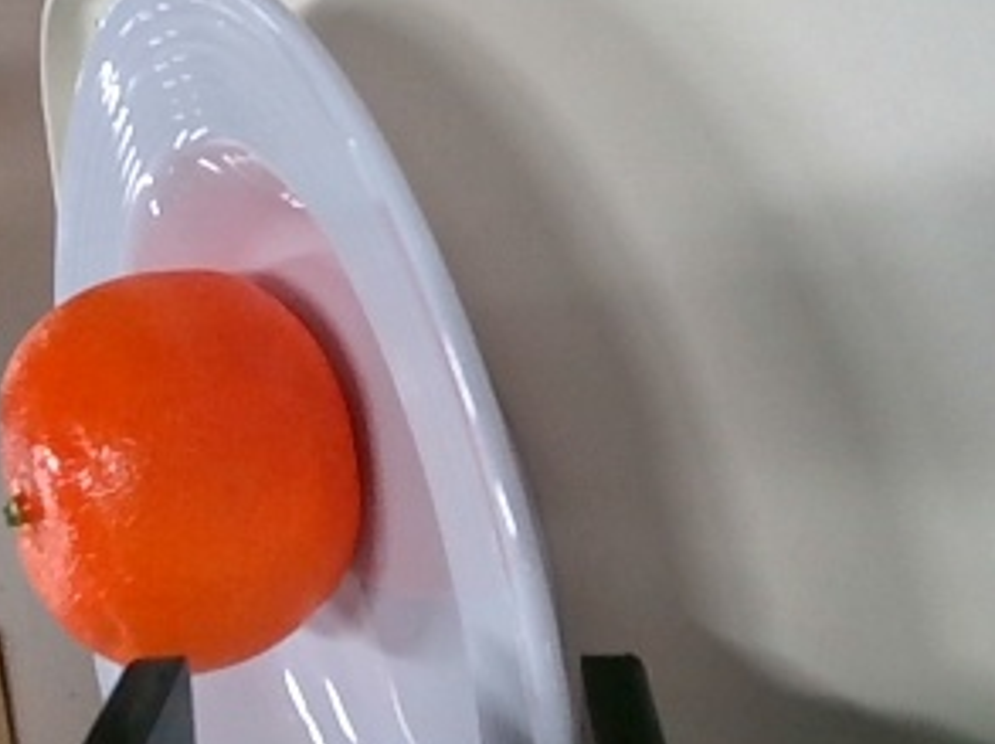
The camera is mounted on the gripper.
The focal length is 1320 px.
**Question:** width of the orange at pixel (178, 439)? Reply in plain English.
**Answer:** 6.1 cm, roughly.

